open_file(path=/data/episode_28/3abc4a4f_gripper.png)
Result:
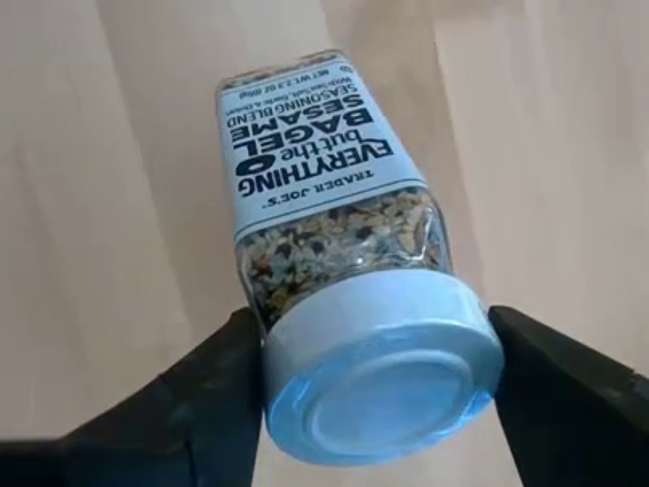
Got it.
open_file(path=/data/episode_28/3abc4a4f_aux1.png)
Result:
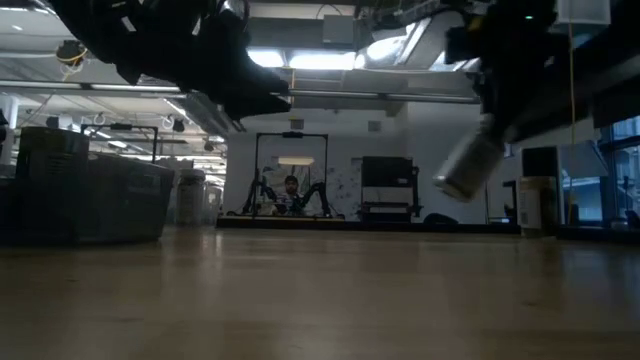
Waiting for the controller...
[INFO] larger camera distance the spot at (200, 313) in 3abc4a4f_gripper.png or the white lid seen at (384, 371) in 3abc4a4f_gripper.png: spot at (200, 313) in 3abc4a4f_gripper.png
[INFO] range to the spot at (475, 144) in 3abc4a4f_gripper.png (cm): 25
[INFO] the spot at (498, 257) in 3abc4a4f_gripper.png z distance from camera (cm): 25
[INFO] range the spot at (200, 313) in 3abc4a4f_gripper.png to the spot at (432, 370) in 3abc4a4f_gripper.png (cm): 17
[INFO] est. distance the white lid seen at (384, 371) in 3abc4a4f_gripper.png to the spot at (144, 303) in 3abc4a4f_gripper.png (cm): 17
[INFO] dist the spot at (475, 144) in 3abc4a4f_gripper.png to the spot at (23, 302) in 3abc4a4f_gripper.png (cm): 22
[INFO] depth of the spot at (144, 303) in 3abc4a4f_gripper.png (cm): 23
